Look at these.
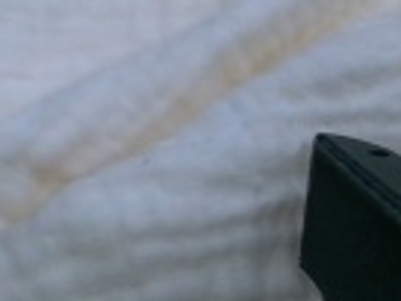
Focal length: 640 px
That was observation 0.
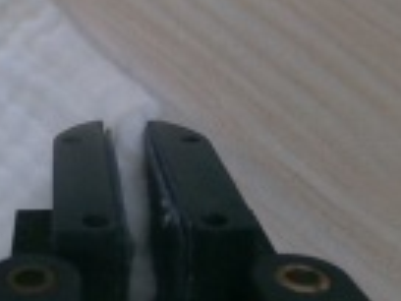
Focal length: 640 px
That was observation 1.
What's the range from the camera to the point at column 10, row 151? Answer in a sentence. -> The depth of the point at column 10, row 151 is 9.7 centimeters.
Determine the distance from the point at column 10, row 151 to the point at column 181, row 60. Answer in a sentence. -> In the real scene, the point at column 10, row 151 and the point at column 181, row 60 are separated by 4.5 centimeters, point to point.
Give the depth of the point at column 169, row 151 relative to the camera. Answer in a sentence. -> The distance from the camera to the point at column 169, row 151 comes out to 9.1 centimeters.
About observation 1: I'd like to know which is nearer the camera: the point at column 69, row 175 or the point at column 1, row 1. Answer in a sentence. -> Looking at the point at column 69, row 175 and the point at column 1, row 1, the camera sits closer to the point at column 69, row 175.
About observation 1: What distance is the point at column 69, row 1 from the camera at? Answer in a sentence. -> Along the camera's viewing axis, the point at column 69, row 1 is 13.4 centimeters out.
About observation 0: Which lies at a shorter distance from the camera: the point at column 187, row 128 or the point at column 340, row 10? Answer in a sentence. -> Checking the point at column 187, row 128 against the point at column 340, row 10, the one with less depth is the point at column 187, row 128.
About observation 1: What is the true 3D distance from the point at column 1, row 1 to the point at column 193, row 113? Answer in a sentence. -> The point at column 193, row 113 lies at a distance from the point at column 1, row 1 of about 4.8 centimeters.
